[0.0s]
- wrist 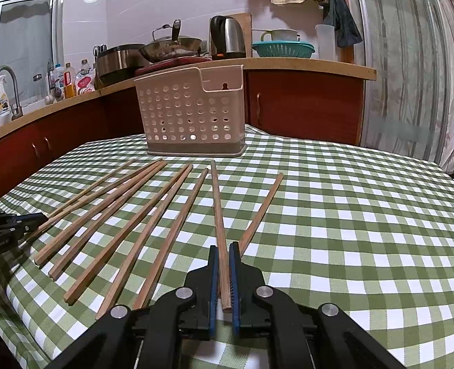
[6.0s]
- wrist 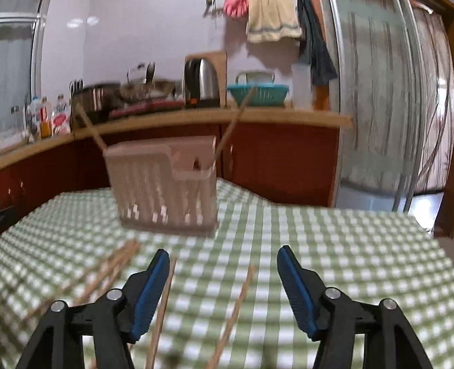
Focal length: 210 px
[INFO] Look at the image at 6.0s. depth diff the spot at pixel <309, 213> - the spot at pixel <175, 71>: -75.3 cm
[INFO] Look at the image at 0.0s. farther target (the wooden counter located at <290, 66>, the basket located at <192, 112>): The wooden counter
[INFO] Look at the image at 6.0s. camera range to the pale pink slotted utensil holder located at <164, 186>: 29.5 cm
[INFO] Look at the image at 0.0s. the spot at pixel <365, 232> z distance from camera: 15.9 cm
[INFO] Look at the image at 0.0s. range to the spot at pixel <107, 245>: 15.7 cm
